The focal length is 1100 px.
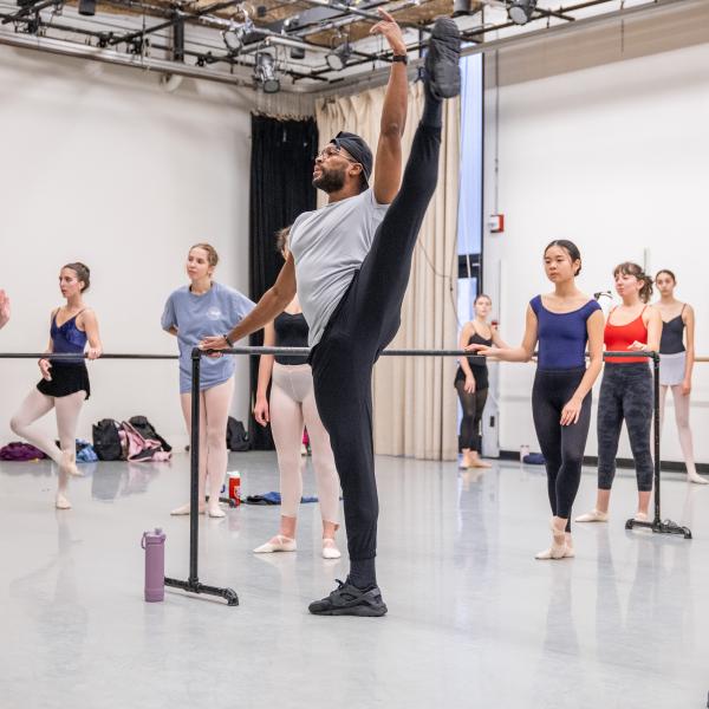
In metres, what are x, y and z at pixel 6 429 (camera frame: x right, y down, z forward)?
(-3.06, 0.66, 9.65)

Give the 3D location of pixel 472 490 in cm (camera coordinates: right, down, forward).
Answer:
(81, 94, 756)

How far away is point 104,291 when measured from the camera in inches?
406

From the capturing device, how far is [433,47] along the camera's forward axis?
2.96 meters

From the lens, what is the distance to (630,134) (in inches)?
366

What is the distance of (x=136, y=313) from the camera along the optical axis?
10.5 meters

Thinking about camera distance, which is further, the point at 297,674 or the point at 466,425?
the point at 466,425

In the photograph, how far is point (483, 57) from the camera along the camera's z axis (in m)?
10.3

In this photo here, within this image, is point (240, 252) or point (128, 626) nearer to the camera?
point (128, 626)

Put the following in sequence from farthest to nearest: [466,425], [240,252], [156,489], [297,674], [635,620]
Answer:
[240,252] → [466,425] → [156,489] → [635,620] → [297,674]

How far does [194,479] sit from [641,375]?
2839mm

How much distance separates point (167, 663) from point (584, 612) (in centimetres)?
150

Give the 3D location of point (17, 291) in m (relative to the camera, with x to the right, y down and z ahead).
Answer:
(-3.00, -0.56, 9.77)

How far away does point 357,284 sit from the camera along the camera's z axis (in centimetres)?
341

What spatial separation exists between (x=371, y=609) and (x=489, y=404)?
6782 mm

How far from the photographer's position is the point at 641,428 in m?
5.91

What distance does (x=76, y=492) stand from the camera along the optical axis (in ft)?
23.5

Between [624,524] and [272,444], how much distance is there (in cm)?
557

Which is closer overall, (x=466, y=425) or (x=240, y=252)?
(x=466, y=425)

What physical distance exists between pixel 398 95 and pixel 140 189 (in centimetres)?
774

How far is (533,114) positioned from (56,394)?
5.59m

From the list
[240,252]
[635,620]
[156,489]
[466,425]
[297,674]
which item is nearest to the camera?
[297,674]

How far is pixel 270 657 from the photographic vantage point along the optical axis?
123 inches
